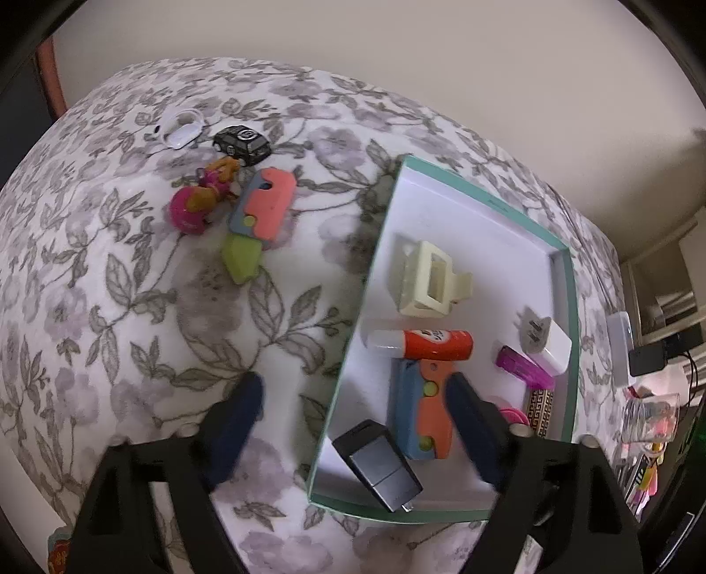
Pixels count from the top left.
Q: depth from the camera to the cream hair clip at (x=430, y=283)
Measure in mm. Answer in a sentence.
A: The cream hair clip at (x=430, y=283) sits 194 millimetres from the camera.
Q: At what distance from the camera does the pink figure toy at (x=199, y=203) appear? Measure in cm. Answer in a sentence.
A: The pink figure toy at (x=199, y=203) sits 16.5 centimetres from the camera.
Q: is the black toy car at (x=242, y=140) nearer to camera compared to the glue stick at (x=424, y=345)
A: No
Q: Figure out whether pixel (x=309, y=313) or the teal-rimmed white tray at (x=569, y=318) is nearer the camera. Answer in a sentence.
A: Between the teal-rimmed white tray at (x=569, y=318) and pixel (x=309, y=313), the lens is nearest to pixel (x=309, y=313).
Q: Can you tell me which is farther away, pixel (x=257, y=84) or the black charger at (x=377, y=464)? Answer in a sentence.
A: Between the black charger at (x=377, y=464) and pixel (x=257, y=84), the one that lies farther from the camera is pixel (x=257, y=84).
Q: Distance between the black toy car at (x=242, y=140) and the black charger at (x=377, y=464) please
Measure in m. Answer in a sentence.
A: Between the black toy car at (x=242, y=140) and the black charger at (x=377, y=464), the distance is 0.277 metres.
